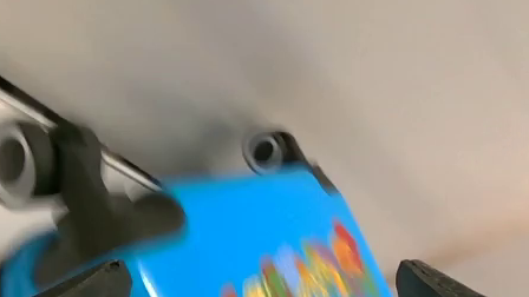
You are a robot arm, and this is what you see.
L/R offset to the black wheel near (17,150): 15 centimeters to the left
